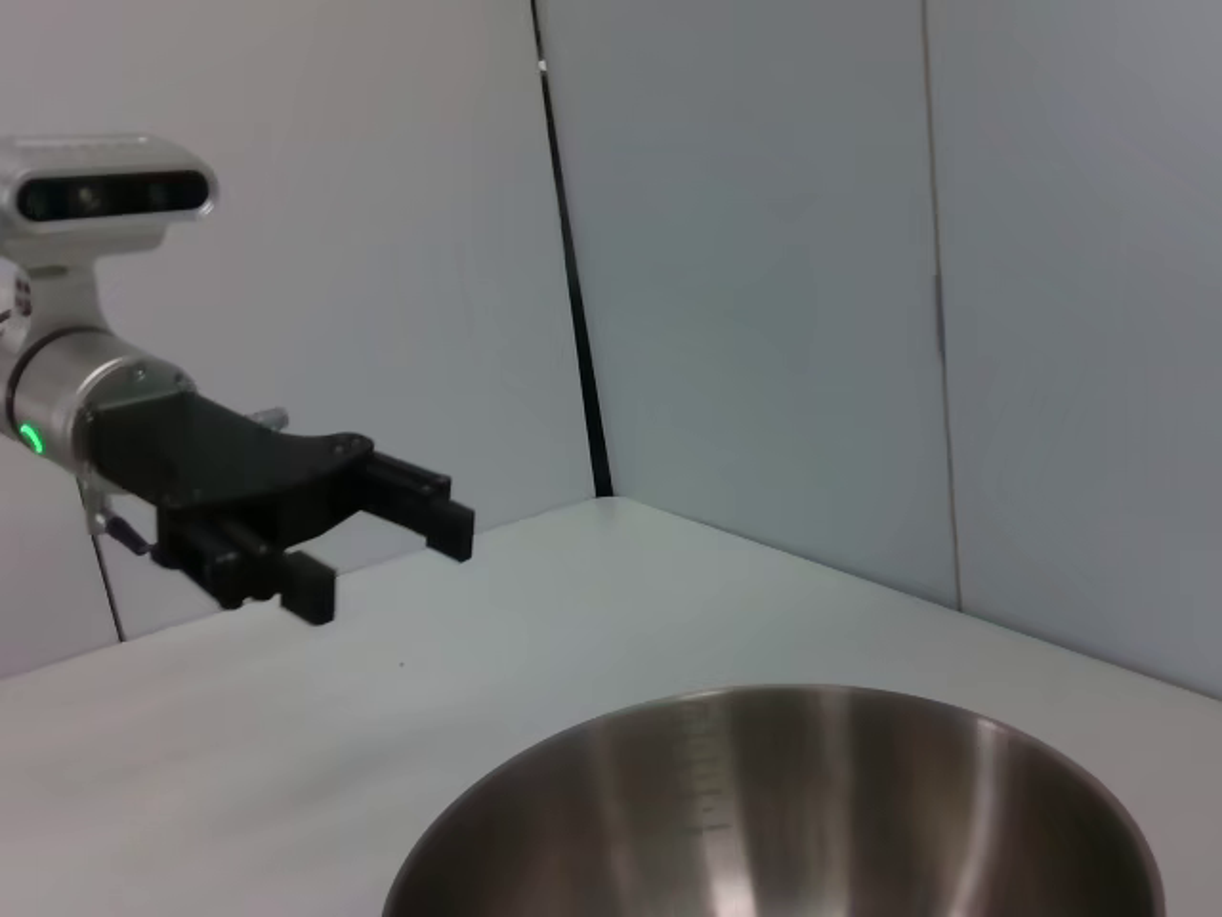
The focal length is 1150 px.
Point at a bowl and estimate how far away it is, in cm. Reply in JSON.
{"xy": [783, 805], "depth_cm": 43.5}
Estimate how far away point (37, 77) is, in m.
0.751
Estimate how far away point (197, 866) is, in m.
0.544
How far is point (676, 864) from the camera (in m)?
0.432
